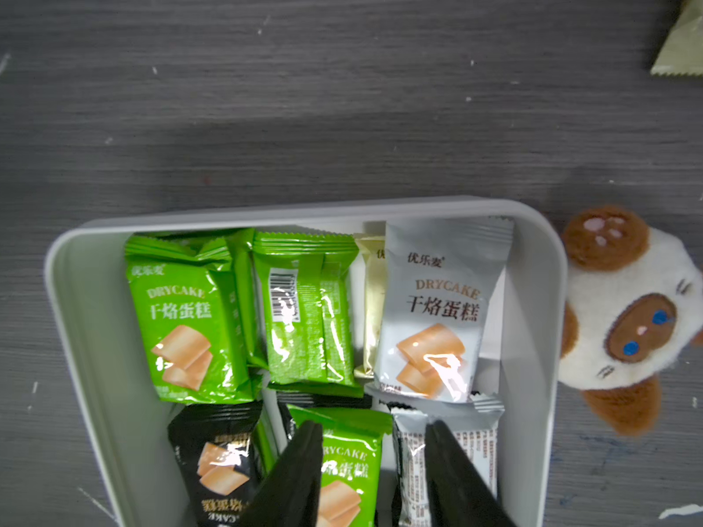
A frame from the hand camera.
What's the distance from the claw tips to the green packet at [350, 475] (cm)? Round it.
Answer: 7
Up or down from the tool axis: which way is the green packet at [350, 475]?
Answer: down
